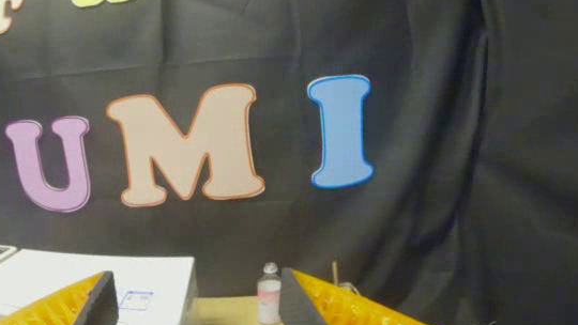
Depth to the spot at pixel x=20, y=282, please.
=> Approximately 46.0 cm
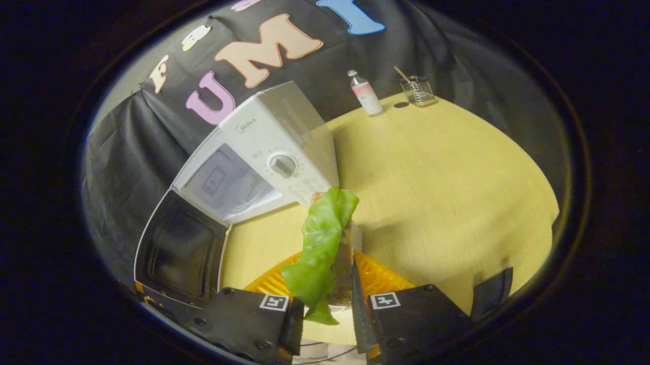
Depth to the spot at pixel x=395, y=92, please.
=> Approximately 51.4 cm
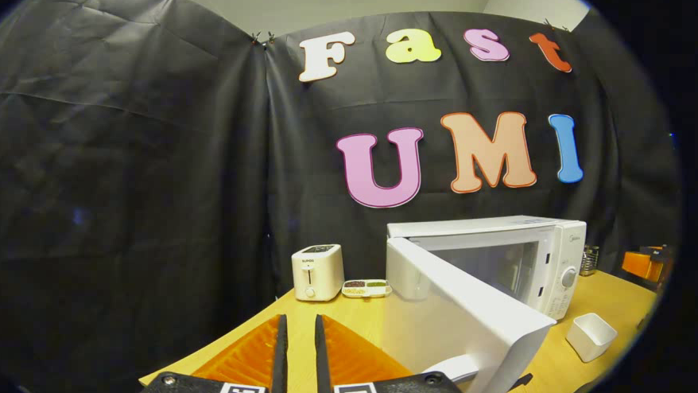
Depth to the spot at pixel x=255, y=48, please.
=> Approximately 100.4 cm
